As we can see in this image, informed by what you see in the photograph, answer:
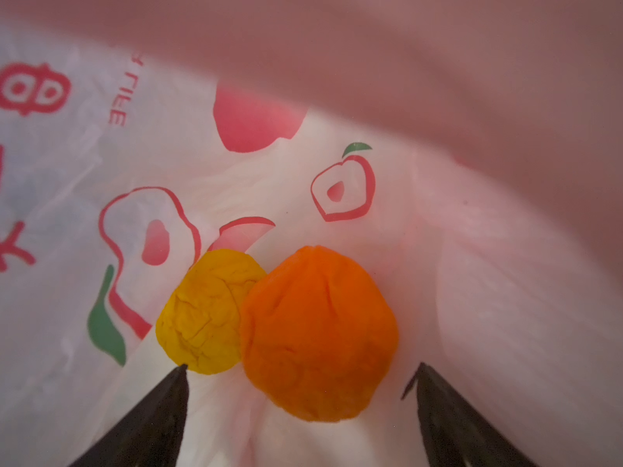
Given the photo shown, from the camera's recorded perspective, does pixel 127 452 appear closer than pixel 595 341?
Yes

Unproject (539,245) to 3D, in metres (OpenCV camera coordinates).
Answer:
(0.102, 0.005, 0.121)

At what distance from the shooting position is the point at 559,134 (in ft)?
0.429

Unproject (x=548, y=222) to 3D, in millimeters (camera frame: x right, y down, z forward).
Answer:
(107, -5, 122)

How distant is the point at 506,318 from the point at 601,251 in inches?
1.71

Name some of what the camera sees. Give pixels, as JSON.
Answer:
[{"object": "yellow fruit", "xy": [205, 311]}, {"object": "round orange fruit", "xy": [318, 335]}]

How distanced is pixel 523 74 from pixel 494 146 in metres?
0.044

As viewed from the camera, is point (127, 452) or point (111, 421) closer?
point (127, 452)

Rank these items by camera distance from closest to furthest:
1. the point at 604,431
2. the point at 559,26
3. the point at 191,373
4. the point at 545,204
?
the point at 604,431 → the point at 545,204 → the point at 559,26 → the point at 191,373

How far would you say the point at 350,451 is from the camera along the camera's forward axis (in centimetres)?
13.2

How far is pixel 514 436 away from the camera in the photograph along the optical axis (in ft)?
0.348

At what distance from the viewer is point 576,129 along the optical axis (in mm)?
128

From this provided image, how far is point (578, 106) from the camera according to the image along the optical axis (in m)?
0.130

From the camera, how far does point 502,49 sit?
0.160 meters

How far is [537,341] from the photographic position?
0.111m

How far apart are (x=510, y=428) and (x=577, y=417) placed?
0.87 inches

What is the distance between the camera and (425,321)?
13.5 centimetres

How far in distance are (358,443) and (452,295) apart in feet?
0.272
